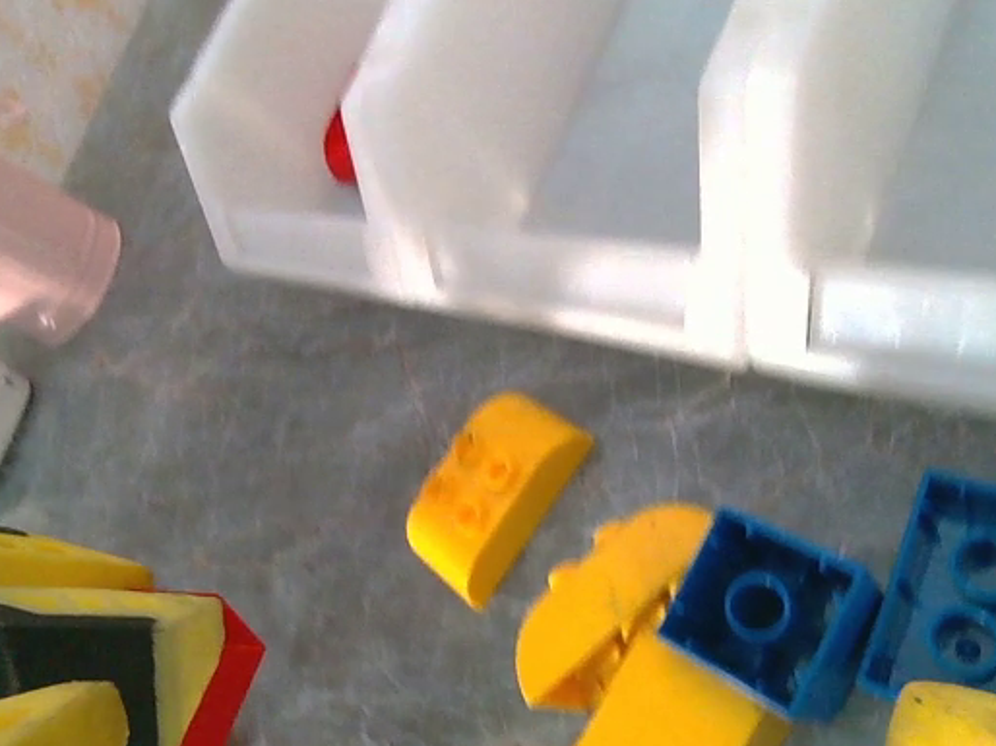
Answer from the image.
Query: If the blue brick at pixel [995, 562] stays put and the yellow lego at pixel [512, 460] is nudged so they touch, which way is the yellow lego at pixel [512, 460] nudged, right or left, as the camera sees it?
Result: right
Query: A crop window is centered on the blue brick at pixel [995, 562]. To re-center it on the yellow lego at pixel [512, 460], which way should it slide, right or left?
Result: left
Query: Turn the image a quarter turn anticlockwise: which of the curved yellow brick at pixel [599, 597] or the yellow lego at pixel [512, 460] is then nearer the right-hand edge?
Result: the curved yellow brick
